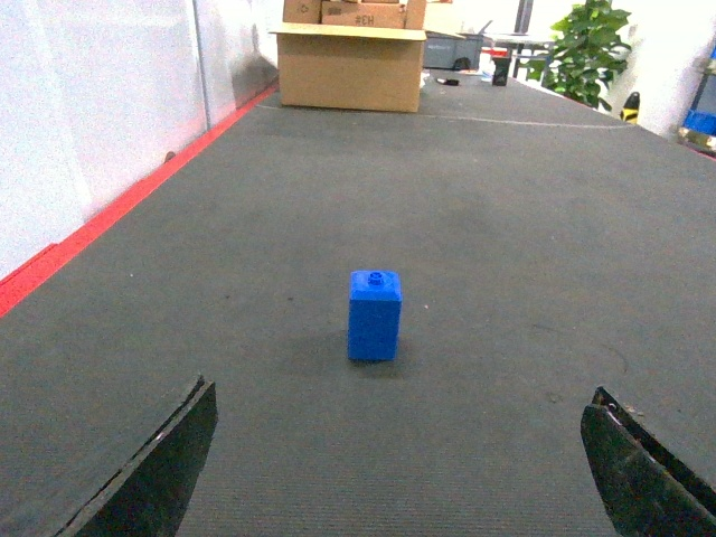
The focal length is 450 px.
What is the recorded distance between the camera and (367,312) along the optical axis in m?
0.39

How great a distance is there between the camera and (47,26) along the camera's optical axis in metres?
0.59

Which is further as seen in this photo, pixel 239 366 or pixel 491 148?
pixel 491 148

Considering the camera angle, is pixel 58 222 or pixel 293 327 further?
pixel 58 222

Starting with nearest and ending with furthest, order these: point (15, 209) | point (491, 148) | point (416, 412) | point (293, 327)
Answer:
point (416, 412)
point (293, 327)
point (15, 209)
point (491, 148)

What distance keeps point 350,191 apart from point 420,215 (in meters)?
0.15

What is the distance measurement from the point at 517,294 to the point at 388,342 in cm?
20.2

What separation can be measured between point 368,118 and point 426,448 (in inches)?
47.42

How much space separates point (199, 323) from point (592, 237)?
1.884 feet

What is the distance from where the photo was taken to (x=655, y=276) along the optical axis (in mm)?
584

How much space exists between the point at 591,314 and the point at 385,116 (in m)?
1.07

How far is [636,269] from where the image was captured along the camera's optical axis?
601mm

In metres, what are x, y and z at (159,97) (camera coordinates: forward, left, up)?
(0.905, 0.420, 0.370)

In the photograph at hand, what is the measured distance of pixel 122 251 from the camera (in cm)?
58.6

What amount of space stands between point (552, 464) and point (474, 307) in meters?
0.20

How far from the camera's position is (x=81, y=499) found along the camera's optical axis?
66 millimetres

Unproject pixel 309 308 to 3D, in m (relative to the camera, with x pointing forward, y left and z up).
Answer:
(0.487, 0.062, -0.031)

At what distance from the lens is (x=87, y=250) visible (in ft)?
1.92

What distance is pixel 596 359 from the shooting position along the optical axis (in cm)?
43.2

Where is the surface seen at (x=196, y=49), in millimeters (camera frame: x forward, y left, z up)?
(1077, 411, 556)

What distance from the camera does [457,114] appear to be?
1501 mm

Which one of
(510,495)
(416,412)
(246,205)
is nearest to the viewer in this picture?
(510,495)

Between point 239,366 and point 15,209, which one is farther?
point 15,209
